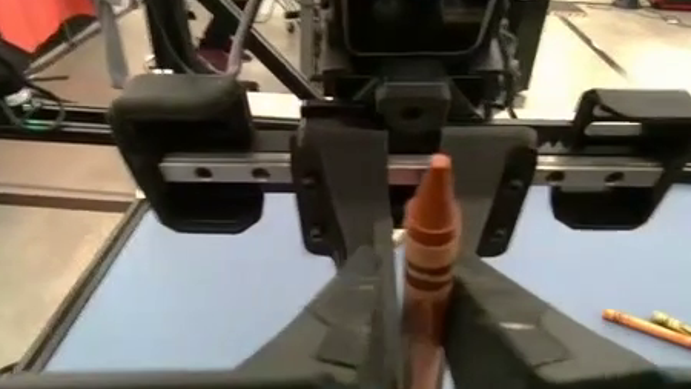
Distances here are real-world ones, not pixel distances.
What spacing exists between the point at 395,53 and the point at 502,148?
4.6cm

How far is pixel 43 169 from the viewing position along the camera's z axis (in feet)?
6.82

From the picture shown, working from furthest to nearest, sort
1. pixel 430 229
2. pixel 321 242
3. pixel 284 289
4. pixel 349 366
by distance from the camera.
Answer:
pixel 284 289 > pixel 321 242 > pixel 430 229 > pixel 349 366

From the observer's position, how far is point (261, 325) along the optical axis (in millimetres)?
421

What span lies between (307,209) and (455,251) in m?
0.08

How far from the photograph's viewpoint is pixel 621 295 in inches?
18.03

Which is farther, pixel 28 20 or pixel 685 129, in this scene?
pixel 28 20

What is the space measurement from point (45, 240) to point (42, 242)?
0.01 meters

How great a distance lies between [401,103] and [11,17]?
327.1cm

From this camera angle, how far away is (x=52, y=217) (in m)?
1.81

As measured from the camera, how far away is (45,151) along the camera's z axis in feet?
7.22

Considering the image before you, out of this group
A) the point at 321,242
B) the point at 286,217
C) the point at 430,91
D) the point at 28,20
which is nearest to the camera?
the point at 430,91

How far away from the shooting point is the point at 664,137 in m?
0.16

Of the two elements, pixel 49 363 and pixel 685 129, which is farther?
pixel 49 363

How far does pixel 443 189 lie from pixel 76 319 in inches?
16.84

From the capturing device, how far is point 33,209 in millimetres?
1841

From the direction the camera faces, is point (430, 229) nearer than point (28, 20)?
Yes

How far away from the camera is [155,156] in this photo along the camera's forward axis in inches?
6.73

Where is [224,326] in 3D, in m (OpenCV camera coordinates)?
(-0.100, 0.109, 0.418)

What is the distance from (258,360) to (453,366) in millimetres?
46

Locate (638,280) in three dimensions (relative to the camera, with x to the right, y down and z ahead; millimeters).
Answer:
(282, 83, 476)

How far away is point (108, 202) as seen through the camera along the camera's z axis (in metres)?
1.90

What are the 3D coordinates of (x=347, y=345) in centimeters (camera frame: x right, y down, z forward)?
(0.0, 1.9, 6.5)
